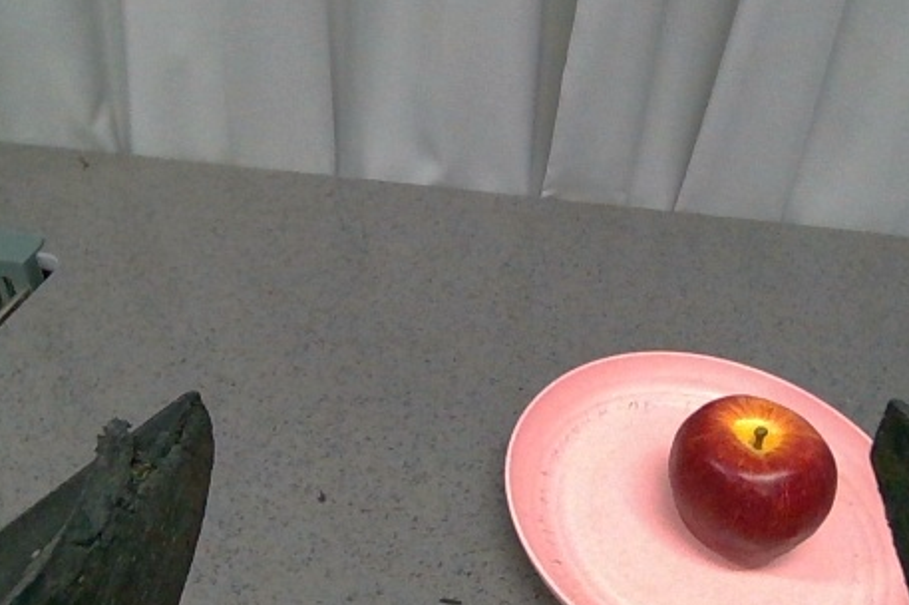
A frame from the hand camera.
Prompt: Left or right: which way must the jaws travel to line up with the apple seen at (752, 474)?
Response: right

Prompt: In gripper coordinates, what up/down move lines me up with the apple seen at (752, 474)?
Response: It's 8.1 in down in the gripper's frame.

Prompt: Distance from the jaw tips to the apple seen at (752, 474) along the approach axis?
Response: Close to 8.1 in.

